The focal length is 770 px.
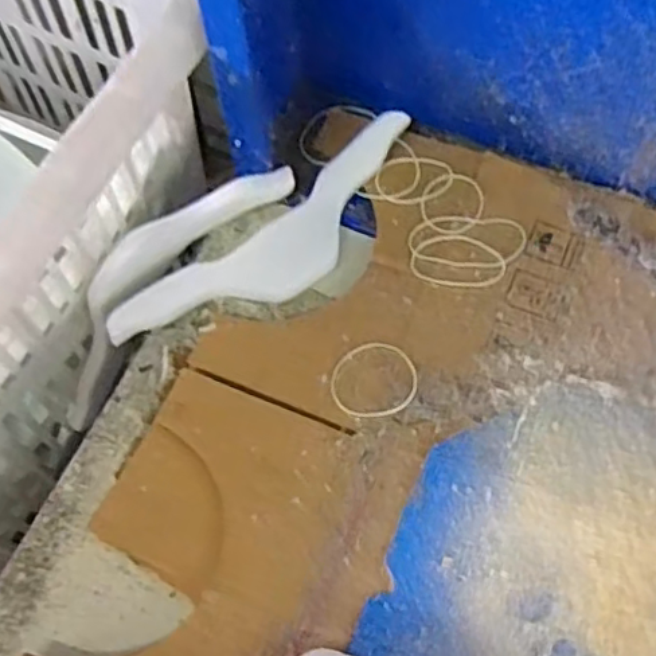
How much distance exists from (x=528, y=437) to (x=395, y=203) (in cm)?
20.3

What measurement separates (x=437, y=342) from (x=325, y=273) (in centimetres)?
10.0

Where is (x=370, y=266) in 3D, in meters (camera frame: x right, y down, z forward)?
(0.032, -0.040, 0.561)

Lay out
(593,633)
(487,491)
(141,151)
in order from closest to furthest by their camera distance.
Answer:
(593,633), (487,491), (141,151)

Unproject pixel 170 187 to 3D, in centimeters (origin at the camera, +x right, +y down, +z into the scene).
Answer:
(-11.8, -10.2, 61.3)

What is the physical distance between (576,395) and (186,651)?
0.290 metres

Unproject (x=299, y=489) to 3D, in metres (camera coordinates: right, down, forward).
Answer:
(-0.017, 0.103, 0.472)

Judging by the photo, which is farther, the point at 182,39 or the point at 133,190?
the point at 133,190

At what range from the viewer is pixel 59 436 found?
0.625 m

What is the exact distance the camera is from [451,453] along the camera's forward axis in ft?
1.560

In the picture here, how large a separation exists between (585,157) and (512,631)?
0.340 meters

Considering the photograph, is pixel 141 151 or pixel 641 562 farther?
pixel 141 151

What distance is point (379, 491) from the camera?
46.8cm

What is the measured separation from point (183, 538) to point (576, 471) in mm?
246

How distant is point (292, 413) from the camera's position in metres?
0.500

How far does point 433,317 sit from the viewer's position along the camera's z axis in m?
0.527

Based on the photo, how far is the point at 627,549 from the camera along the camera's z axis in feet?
1.429

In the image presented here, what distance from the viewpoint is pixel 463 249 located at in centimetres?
55.6

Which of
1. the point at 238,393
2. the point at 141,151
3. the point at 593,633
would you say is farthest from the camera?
the point at 141,151

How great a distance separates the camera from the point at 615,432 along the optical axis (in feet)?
1.573

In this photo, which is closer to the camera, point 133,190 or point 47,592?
point 47,592

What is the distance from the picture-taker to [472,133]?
1.988 feet

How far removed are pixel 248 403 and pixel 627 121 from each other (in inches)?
12.42
